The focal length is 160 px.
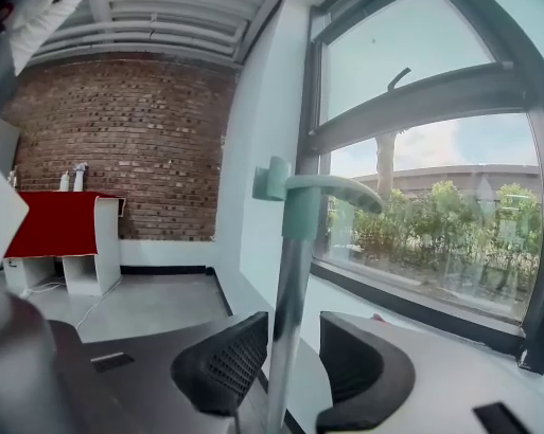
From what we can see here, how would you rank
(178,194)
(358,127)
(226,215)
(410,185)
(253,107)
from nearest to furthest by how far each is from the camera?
1. (410,185)
2. (358,127)
3. (253,107)
4. (226,215)
5. (178,194)

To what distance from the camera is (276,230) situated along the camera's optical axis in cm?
77.5

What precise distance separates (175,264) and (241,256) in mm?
1240

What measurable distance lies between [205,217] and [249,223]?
1.135m

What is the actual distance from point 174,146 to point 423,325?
6.951 ft

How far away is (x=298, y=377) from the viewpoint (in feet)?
0.862

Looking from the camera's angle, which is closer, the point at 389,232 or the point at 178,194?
the point at 389,232

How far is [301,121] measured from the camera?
0.802 metres

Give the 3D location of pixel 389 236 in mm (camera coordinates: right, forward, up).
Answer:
(385, 437, -59)

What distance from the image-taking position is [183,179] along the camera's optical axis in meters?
1.558

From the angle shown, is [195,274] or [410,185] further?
[195,274]

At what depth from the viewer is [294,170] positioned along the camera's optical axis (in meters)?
0.808

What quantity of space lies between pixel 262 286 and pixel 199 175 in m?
1.476

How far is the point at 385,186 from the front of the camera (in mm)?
463

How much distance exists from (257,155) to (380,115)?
20.63 inches

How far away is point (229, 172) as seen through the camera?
1.150 metres

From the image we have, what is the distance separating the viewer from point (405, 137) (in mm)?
391

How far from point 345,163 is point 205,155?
149.2 centimetres

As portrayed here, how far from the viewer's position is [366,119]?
490mm

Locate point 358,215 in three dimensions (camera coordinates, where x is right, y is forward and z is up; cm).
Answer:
(33.6, 56.3, 1.1)

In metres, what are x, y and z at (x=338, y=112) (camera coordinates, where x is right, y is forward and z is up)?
(0.302, 0.657, 0.508)

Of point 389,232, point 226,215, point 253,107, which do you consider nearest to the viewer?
point 389,232

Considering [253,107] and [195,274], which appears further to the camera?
[195,274]
